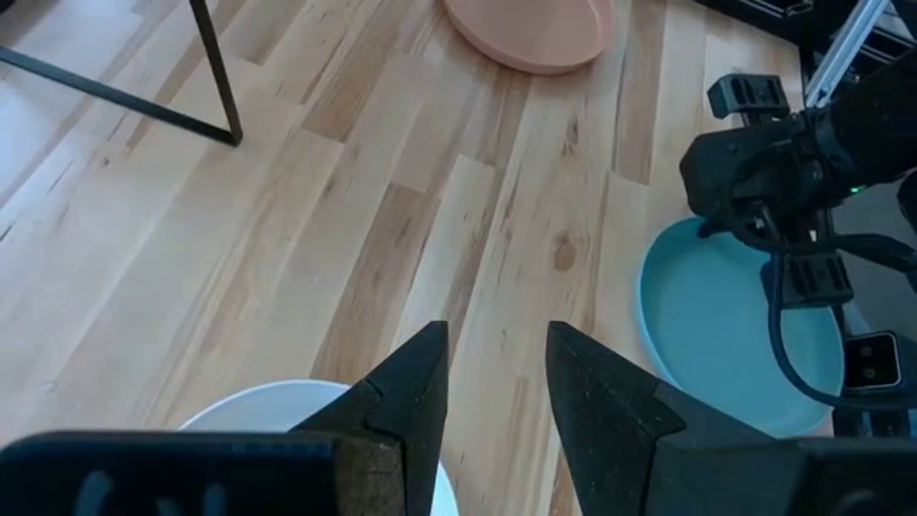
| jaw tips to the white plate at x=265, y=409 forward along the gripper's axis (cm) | 13.5 |
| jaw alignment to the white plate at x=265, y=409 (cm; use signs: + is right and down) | -12.9, 12.4 |
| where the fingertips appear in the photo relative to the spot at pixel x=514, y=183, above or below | below |
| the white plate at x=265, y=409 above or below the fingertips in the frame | below |
